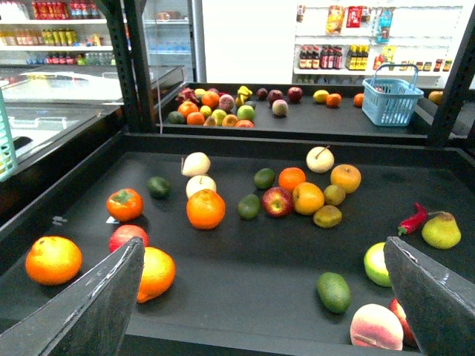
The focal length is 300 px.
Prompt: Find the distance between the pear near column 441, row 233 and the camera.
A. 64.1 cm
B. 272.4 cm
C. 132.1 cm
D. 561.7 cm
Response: A

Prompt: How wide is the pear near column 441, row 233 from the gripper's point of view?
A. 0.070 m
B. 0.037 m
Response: A

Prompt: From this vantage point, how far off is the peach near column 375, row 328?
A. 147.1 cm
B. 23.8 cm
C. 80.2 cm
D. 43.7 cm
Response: D

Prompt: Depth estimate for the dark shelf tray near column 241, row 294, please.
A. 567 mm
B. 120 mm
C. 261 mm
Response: A

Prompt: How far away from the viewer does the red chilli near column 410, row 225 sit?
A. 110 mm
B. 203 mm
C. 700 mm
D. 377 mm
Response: C

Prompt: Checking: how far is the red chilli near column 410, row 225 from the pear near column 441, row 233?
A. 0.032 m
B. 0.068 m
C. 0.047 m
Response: B

